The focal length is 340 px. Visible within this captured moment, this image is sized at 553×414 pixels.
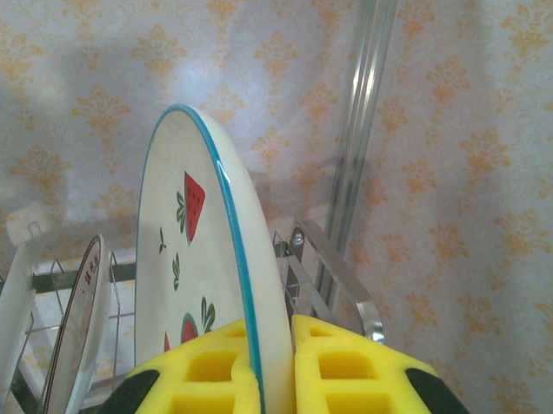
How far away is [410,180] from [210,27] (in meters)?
0.320

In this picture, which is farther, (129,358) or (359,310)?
(129,358)

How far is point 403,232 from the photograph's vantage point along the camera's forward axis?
0.494m

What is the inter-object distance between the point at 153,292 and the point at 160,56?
0.281 metres

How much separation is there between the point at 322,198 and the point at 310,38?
0.258m

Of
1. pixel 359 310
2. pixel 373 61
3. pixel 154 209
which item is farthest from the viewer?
pixel 373 61

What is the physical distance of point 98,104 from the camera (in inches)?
14.91

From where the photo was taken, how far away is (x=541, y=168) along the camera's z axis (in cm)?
31.5

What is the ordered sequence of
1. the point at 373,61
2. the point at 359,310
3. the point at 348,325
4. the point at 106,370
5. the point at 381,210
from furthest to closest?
the point at 348,325 > the point at 106,370 > the point at 381,210 > the point at 373,61 > the point at 359,310

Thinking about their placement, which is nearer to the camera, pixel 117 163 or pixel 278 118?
pixel 117 163

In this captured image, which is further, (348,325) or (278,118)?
(348,325)

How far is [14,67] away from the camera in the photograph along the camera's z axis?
33.2 centimetres

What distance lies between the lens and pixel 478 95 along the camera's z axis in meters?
0.357

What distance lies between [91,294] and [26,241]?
5.61 inches

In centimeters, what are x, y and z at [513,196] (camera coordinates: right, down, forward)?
(24.3, -1.1, 34.3)

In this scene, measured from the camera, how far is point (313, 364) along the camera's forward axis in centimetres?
6.6

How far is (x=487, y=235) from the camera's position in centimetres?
37.7

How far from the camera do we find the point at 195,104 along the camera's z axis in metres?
0.423

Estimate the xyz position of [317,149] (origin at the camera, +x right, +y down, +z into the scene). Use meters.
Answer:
(0.065, -0.090, 0.535)

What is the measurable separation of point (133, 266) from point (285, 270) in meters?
0.223

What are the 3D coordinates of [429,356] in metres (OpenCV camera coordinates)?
(0.222, 0.218, 0.490)

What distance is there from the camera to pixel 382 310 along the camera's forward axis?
572 millimetres

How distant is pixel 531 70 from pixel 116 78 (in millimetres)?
418
